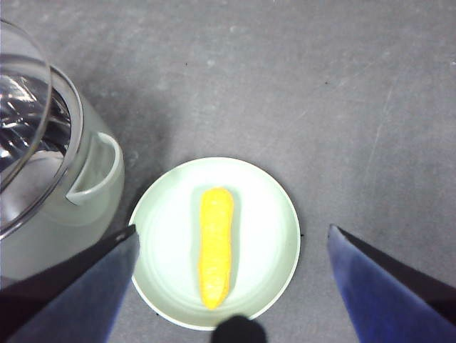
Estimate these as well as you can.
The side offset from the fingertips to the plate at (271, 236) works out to 45 millimeters right.
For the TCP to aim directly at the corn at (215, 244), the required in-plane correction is 19 millimeters left and 129 millimeters down.
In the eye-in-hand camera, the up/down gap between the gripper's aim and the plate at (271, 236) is 141 millimeters down.
